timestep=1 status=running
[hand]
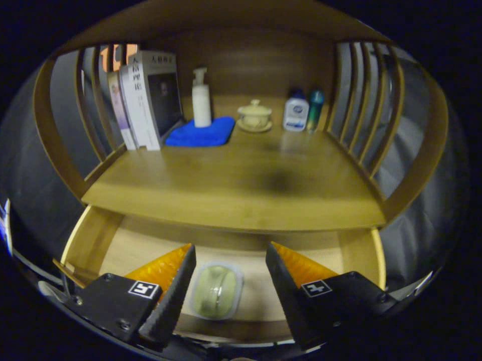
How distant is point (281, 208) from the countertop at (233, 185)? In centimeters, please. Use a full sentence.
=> A straight line from the countertop at (233, 185) to point (281, 208) would be 7.7 centimeters long.
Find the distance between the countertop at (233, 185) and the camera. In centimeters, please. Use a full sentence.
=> The depth of the countertop at (233, 185) is 23.2 centimeters.
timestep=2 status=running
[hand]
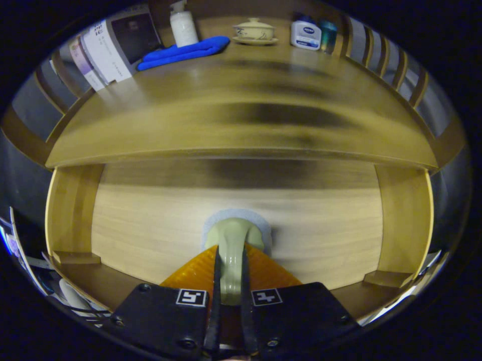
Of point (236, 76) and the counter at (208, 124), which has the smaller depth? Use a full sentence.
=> Looking at point (236, 76) and the counter at (208, 124), the camera sits closer to the counter at (208, 124).
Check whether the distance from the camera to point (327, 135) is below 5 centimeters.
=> no
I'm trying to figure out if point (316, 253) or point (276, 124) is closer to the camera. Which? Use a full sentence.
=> Between point (316, 253) and point (276, 124), the one that comes first in depth is point (276, 124).
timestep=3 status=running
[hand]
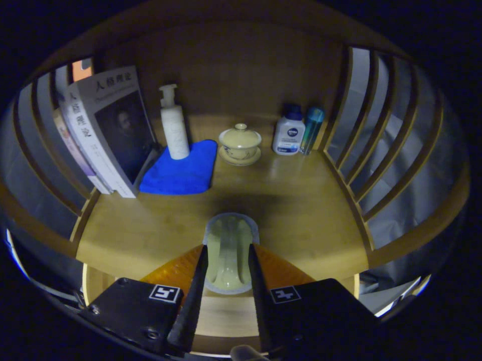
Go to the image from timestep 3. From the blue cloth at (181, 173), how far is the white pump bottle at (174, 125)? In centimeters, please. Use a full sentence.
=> A string stretched from the blue cloth at (181, 173) to the white pump bottle at (174, 125) would measure 10.8 centimeters.
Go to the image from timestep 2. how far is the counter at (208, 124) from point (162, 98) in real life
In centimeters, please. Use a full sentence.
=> The straight-line distance between point (162, 98) and the counter at (208, 124) is 6.8 centimeters.
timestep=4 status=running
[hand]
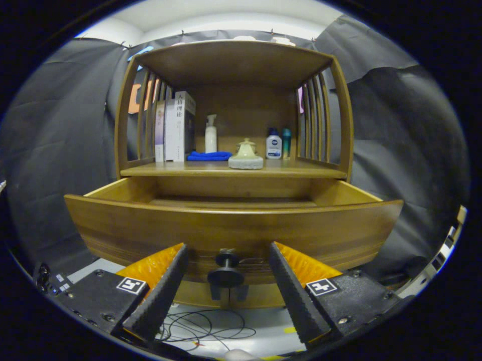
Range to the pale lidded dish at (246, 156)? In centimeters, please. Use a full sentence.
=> Seen from the camera, the pale lidded dish at (246, 156) lies at a depth of 32.4 centimeters.
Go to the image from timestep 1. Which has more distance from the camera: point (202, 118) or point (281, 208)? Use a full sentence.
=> Between point (281, 208) and point (202, 118), the more distant from the lens is point (202, 118).
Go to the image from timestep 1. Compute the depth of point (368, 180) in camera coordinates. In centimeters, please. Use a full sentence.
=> The camera is separated from point (368, 180) by 22.4 centimeters.
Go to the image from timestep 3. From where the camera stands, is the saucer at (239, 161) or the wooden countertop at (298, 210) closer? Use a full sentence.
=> Measured from the camera, the closer of the saucer at (239, 161) and the wooden countertop at (298, 210) is the wooden countertop.
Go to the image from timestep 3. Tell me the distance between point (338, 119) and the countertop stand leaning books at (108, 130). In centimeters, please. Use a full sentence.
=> The direct distance between point (338, 119) and the countertop stand leaning books at (108, 130) works out to 42.9 centimeters.
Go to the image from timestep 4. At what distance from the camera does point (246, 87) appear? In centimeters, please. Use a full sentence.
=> Seen from the camera, point (246, 87) lies at a depth of 56.9 centimeters.
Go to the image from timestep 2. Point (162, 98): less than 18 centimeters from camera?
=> yes
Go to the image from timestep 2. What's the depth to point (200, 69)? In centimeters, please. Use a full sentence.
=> The picture puts point (200, 69) at a depth of 13.6 centimeters.
